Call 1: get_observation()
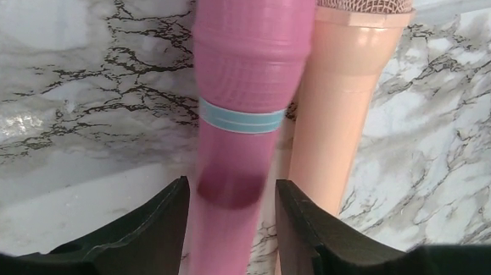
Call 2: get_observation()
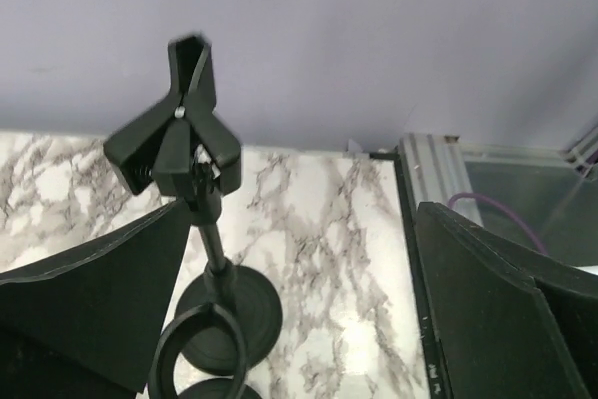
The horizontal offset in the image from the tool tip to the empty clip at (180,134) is 5.1 cm left.
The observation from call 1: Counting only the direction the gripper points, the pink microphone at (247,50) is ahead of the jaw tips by 1.6 cm.
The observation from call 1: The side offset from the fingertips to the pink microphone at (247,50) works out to 0.6 cm right.
